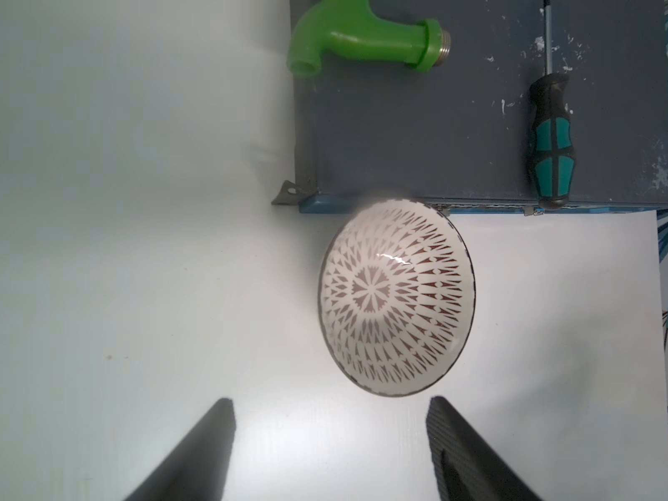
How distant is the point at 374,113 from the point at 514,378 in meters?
0.28

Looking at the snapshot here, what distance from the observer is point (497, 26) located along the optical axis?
232 millimetres

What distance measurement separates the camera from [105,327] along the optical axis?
0.538 ft

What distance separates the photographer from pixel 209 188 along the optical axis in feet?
0.61

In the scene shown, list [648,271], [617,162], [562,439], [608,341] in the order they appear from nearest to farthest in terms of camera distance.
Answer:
[617,162]
[562,439]
[608,341]
[648,271]

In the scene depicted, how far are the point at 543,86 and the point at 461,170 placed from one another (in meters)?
0.10

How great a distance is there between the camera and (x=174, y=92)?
18.1 cm

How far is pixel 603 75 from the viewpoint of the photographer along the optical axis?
287mm

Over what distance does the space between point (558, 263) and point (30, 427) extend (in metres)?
0.46

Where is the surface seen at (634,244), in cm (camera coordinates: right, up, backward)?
(40.5, 0.8, -38.4)

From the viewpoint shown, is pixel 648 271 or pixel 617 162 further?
pixel 648 271

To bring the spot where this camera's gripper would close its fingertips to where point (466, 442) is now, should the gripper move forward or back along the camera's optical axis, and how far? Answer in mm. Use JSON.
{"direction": "back", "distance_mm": 23}

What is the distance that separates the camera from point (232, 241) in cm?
19.2

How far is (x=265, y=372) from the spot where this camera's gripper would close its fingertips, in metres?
0.12

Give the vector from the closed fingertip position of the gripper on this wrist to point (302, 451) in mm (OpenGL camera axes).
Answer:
(-22, -88, -111)

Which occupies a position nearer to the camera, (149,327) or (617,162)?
(149,327)

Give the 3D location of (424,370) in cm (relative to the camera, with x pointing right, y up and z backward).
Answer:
(6.1, -7.5, -19.0)

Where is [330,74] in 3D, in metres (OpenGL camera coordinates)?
(-0.002, 0.102, -0.173)

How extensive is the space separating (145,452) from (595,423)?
466 millimetres

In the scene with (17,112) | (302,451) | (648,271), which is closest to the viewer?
(17,112)

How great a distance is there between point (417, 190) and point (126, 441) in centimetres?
23.7

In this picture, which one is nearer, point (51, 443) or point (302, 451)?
point (51, 443)

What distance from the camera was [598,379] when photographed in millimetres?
345

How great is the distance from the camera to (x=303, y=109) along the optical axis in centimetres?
18.5

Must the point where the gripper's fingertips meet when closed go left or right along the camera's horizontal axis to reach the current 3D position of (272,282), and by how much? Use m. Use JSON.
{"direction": "left", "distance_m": 0.043}

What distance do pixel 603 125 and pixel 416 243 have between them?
25.0cm

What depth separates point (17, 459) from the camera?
14.8 cm
